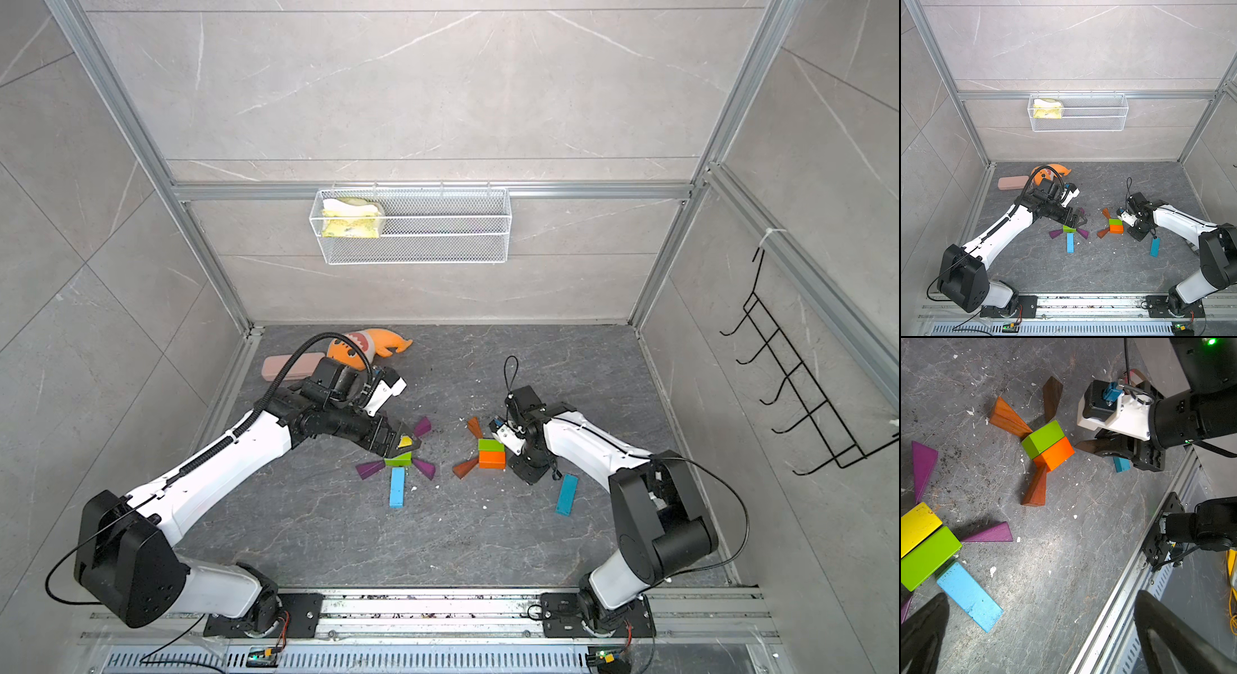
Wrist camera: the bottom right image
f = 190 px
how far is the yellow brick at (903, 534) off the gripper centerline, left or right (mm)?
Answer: 134 millimetres to the left
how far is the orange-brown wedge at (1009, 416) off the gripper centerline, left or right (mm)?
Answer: 43 millimetres to the left
